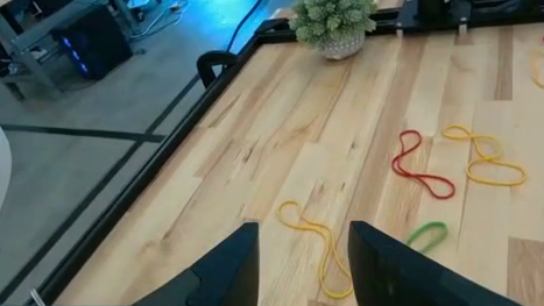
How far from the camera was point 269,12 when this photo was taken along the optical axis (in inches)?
132.99

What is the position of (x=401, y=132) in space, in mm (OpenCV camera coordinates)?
(178, -28, 521)

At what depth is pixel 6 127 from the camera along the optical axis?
320.5 cm

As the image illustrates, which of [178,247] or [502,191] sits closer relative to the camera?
[502,191]

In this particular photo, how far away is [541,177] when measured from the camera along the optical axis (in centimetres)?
40.4

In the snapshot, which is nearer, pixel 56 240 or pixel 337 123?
pixel 337 123

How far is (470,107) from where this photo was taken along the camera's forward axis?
1.706 feet

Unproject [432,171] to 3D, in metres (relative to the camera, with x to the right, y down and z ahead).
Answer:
(0.194, 0.023, 0.453)

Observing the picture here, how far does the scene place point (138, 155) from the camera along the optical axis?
2.286m

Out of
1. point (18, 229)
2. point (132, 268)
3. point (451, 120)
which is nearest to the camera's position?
point (132, 268)

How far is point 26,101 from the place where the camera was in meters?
3.515

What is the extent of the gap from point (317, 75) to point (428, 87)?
7.96 inches

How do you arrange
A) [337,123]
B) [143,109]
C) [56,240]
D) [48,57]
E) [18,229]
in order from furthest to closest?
[48,57] > [143,109] > [18,229] > [56,240] > [337,123]

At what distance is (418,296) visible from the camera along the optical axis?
65 mm

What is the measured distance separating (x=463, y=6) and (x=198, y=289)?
761 mm

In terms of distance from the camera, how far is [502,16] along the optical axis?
647 mm

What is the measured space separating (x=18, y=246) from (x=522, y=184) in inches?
90.86

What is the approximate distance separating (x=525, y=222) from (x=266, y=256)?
271 millimetres

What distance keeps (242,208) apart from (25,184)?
2.489 meters

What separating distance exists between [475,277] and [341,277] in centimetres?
12.5

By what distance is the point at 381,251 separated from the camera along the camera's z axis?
82 mm

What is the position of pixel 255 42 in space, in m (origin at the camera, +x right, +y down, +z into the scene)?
(-0.037, -0.246, 0.857)

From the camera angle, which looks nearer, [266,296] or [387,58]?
[266,296]
